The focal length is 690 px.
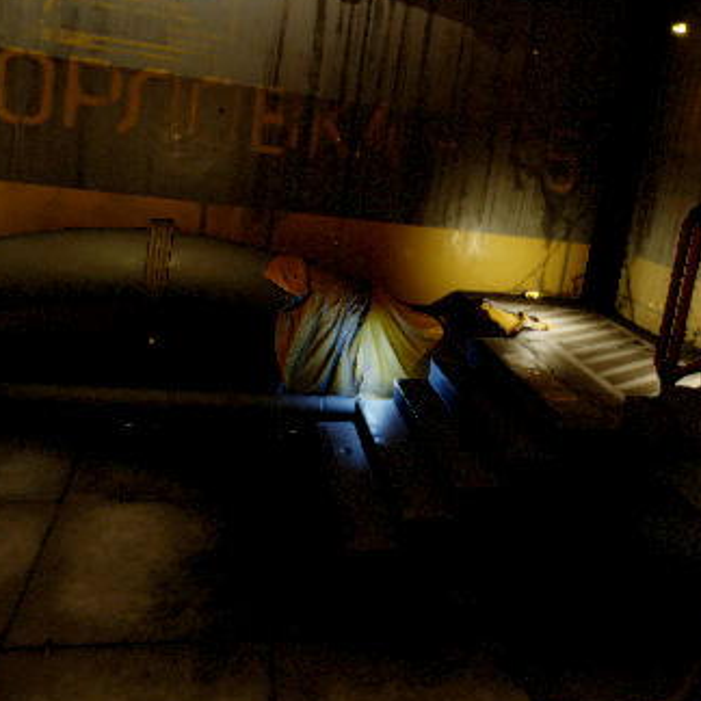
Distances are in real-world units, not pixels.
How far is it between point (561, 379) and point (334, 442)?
2.13 m

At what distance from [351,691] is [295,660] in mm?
381

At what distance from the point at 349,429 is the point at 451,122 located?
12.9 feet

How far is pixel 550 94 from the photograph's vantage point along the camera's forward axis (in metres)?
8.18

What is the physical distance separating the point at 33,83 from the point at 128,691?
600 centimetres

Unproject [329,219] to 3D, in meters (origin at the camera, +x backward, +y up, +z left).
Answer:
(-8.29, 1.64, 0.24)

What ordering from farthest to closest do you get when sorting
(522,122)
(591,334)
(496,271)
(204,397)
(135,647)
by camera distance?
(496,271) > (522,122) > (591,334) > (204,397) > (135,647)

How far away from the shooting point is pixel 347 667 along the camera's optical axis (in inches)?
177

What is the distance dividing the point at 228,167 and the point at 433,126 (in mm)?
2519

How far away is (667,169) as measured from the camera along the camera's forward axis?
772 cm

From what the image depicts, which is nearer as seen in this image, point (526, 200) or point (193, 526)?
point (193, 526)

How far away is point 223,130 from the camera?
7.72m

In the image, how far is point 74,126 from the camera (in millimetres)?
7460

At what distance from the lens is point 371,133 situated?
7.99m

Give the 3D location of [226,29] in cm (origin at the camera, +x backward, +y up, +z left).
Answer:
(-732, 362, 140)

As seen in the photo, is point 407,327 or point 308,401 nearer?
point 308,401

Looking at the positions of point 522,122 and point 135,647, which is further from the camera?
point 522,122

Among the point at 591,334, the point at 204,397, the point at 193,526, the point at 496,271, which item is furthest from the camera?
the point at 496,271

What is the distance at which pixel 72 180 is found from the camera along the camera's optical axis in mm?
7664

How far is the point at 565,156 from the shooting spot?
850 centimetres

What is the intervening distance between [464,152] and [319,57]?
83.6 inches

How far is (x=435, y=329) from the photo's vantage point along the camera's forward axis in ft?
26.2

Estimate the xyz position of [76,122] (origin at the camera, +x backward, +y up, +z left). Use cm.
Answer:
(-745, 254, 300)
